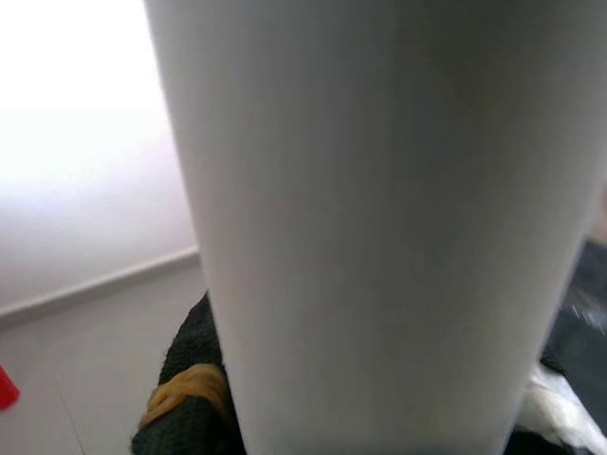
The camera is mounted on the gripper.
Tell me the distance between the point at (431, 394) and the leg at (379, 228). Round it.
roughly 3 cm
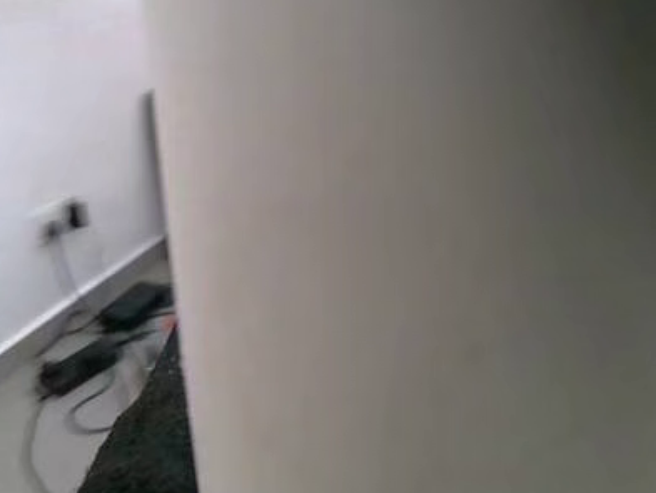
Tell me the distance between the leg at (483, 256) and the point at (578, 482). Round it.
roughly 2 cm
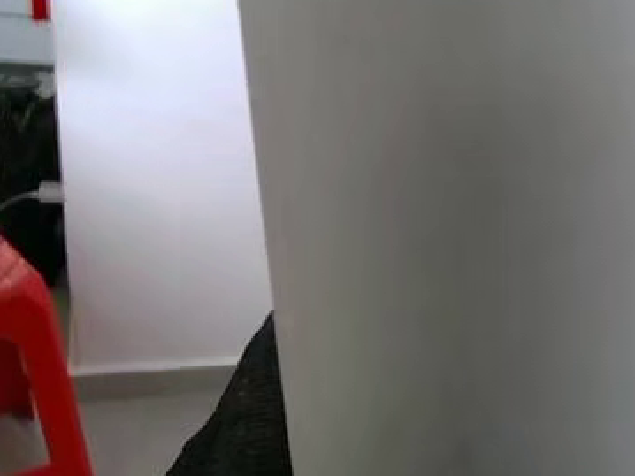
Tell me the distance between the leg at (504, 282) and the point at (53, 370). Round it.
roughly 100 cm
